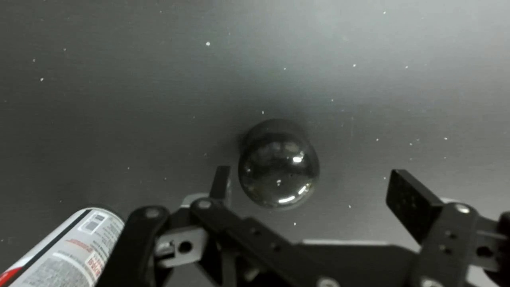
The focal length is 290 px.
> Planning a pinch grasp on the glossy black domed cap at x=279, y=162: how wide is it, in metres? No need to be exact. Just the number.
0.05
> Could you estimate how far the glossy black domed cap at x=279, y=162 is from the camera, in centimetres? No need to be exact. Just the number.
17
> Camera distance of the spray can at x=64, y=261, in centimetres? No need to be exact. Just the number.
18
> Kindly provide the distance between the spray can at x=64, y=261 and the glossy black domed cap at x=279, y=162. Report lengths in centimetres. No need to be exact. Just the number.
15
